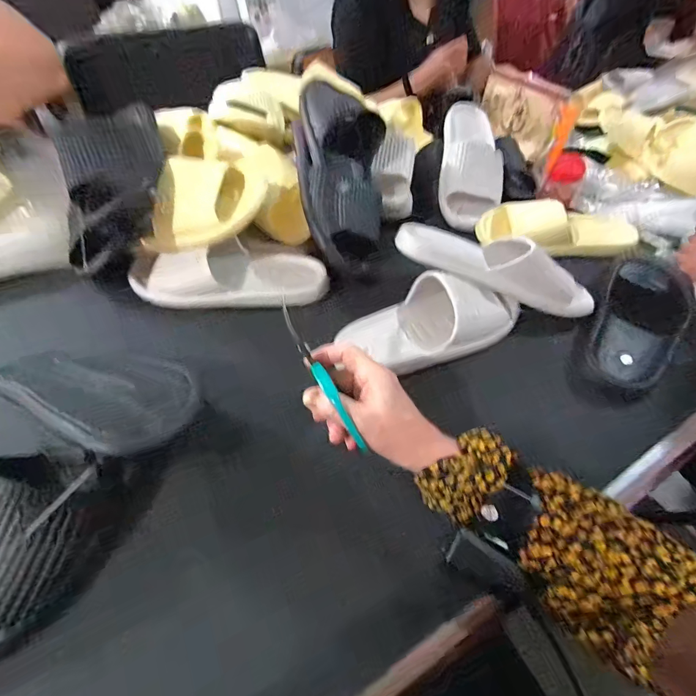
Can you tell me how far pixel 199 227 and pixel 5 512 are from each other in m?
0.346

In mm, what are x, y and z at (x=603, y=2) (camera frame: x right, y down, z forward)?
(952, -1279, 1426)

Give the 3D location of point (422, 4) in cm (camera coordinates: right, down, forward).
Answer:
(21.8, -98.2, 112.3)

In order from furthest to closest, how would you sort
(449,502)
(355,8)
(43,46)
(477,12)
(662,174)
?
(477,12) → (355,8) → (662,174) → (43,46) → (449,502)

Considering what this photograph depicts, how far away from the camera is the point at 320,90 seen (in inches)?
21.61

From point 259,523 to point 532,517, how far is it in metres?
0.252

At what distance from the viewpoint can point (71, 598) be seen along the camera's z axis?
0.988 ft

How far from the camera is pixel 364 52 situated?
116.4 cm

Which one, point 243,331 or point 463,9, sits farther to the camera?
point 463,9

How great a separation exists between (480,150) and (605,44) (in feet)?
4.247

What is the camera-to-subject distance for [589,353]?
17.45 inches

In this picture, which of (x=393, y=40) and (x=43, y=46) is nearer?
(x=43, y=46)

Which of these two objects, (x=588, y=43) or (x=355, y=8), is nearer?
(x=355, y=8)

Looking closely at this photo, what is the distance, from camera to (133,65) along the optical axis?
1.051 metres

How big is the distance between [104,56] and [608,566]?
4.649 ft

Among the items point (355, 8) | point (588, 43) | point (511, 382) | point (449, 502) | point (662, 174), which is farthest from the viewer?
point (588, 43)

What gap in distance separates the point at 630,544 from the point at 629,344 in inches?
10.26

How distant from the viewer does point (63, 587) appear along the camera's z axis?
301 millimetres

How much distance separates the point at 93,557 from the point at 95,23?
8.644ft

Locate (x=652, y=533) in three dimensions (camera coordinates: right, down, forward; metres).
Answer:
(0.231, 0.141, 0.273)

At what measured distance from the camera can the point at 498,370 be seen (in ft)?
1.618

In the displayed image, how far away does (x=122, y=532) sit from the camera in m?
0.330

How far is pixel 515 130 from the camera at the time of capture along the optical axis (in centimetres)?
80.0
